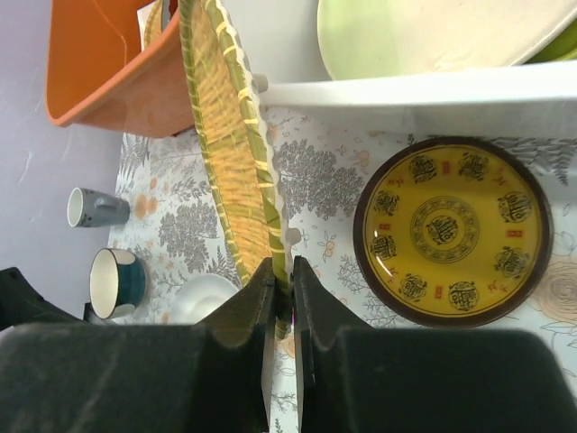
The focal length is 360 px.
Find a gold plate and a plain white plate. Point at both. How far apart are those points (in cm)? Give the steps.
Gold plate: at (453, 232), depth: about 28.4 cm
Plain white plate: at (209, 290), depth: about 43.9 cm
Gap in the image plane: about 24.4 cm
Depth gap = 43.9 - 28.4 = 15.5 cm
Distance = sqrt(gap in the image plane^2 + depth gap^2) = sqrt(24.4^2 + 15.5^2) = 28.9 cm
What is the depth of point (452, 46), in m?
0.21
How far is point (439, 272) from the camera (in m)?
0.29
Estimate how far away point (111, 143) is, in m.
0.73
